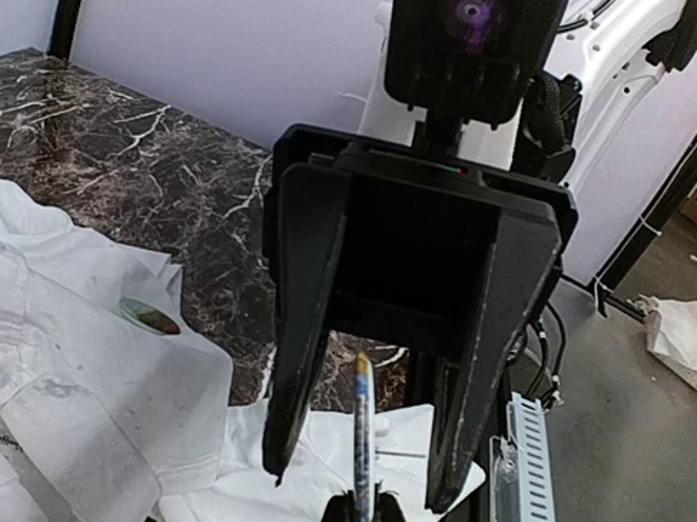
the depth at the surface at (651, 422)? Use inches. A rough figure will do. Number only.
21
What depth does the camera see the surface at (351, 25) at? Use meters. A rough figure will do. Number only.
0.62
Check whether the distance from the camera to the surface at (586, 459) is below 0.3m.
No
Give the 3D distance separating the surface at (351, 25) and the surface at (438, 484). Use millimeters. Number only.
636
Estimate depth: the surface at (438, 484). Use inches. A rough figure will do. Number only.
4
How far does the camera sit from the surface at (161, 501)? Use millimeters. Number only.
232
